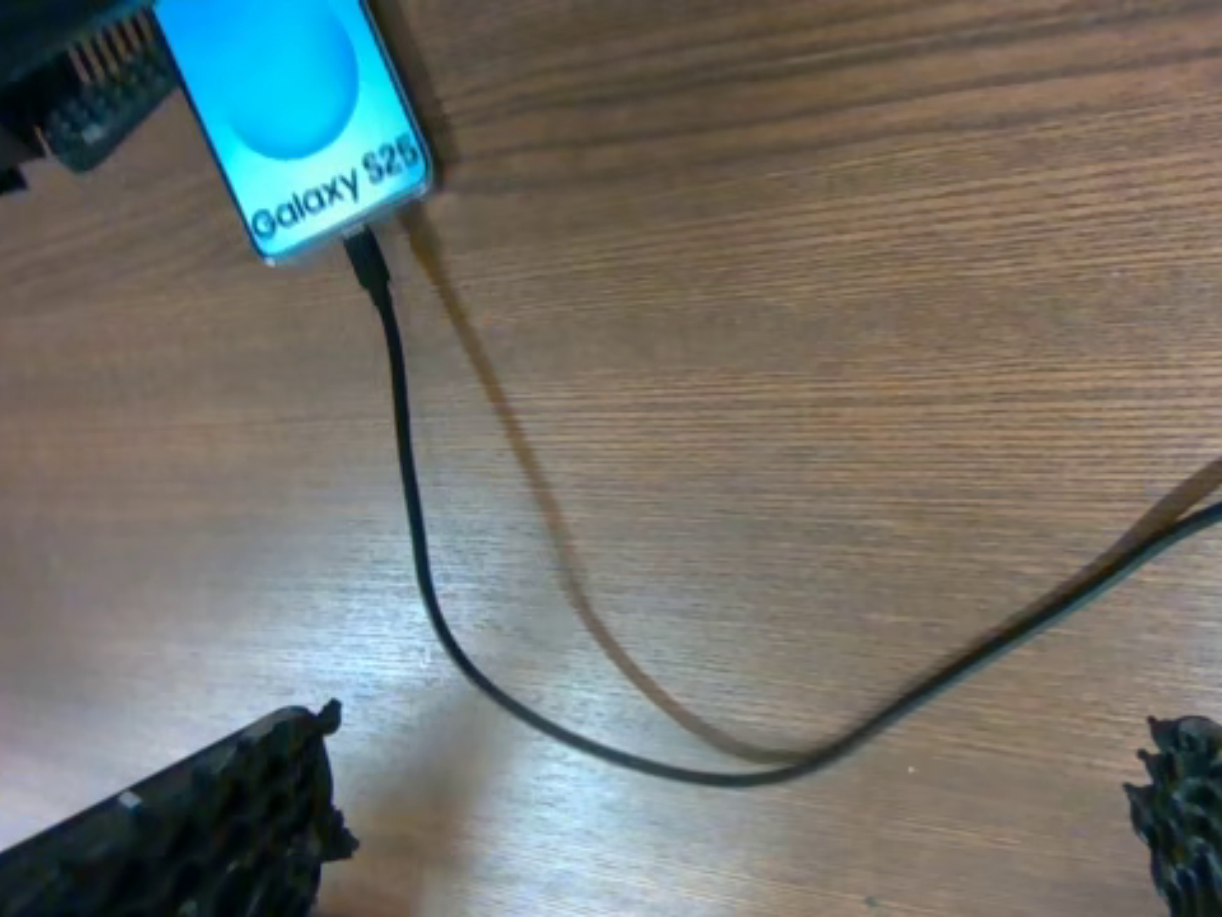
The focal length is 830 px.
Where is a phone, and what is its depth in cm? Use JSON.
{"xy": [296, 100], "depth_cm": 25.6}
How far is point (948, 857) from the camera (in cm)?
25.1
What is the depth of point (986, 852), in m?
0.24
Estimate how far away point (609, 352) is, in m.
0.26
